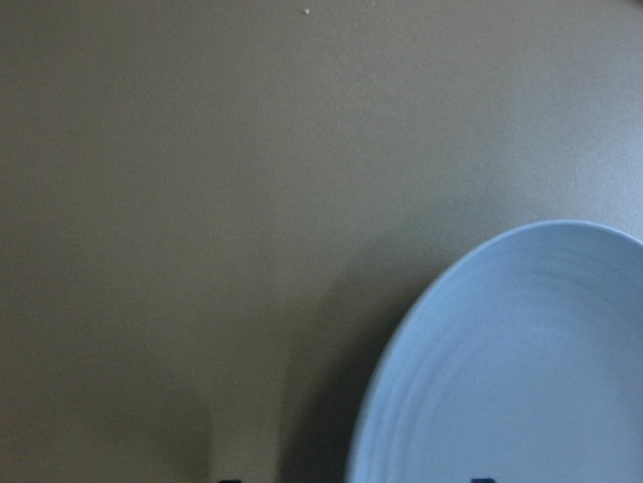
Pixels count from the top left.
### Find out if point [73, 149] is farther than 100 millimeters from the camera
yep

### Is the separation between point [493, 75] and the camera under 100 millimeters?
nope

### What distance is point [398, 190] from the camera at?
about 203 millimeters

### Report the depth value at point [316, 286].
about 182 millimeters

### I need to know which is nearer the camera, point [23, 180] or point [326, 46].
point [23, 180]

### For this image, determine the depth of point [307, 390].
about 174 millimeters

